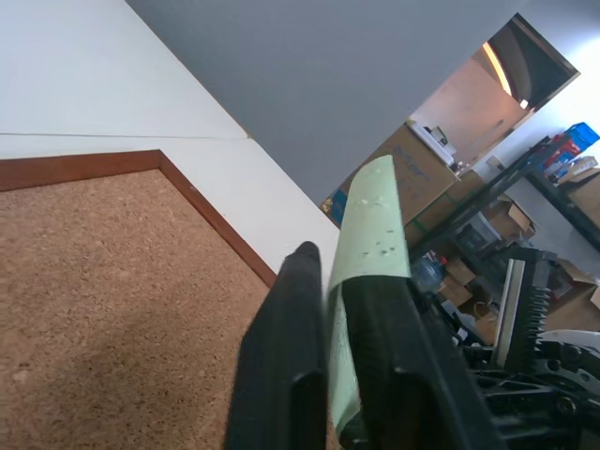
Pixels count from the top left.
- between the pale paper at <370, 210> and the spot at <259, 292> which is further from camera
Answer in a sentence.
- It would be the spot at <259, 292>.
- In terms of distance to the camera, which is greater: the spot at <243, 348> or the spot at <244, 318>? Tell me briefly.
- The spot at <244, 318>, I'd say.
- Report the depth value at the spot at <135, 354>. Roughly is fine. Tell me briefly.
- Somewhere near 16 centimetres.
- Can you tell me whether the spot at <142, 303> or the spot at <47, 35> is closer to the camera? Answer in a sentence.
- It's the spot at <142, 303>.
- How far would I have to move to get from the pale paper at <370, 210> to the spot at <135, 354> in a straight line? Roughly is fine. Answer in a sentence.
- It's about 12 centimetres.
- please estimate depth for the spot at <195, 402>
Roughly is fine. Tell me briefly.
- Around 16 centimetres.
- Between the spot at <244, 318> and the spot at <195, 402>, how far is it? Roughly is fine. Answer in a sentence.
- That's roughly 7 centimetres.
